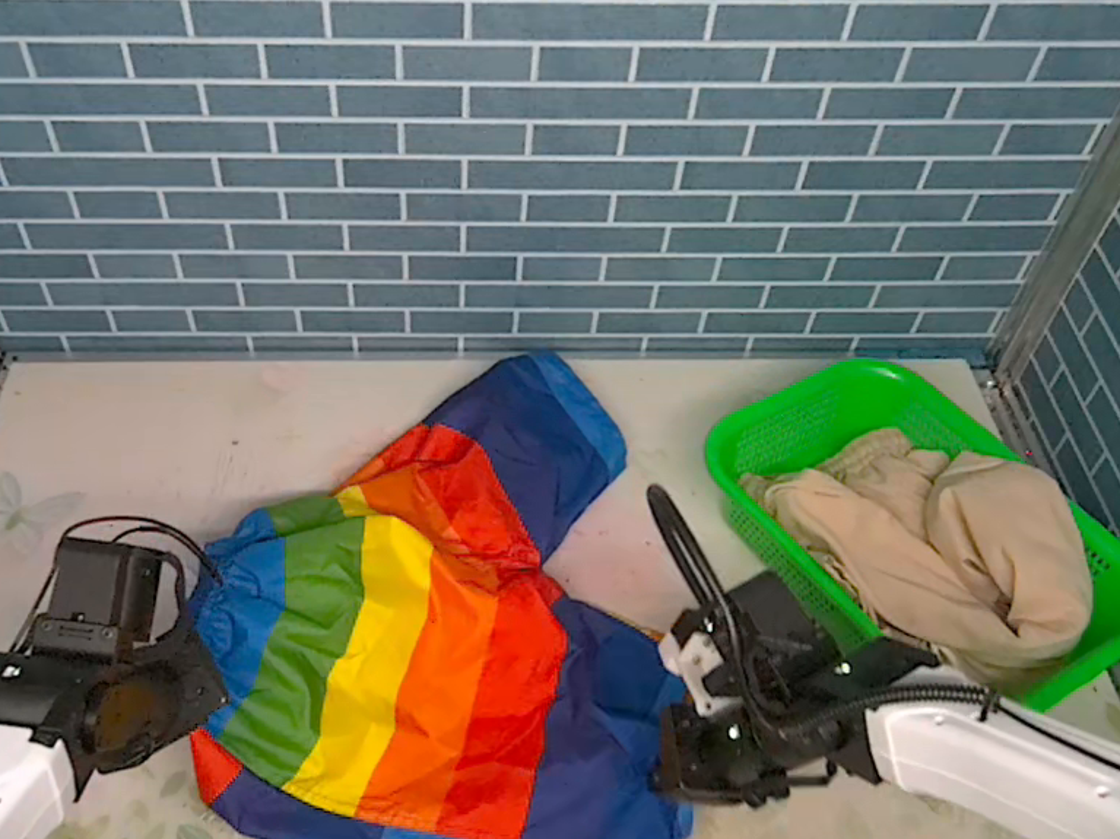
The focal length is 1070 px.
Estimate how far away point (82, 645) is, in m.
0.630
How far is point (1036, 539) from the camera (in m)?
0.949
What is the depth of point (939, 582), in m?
0.988
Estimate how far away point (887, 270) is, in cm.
118.6
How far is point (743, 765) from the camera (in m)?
0.755
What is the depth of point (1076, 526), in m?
0.973
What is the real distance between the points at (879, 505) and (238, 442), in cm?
65.7
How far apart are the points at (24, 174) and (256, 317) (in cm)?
28.8
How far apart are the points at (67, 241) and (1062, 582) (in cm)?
102.3
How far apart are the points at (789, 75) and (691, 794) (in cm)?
66.2
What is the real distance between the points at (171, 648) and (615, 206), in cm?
65.4
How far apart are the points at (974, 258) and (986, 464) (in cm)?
29.7
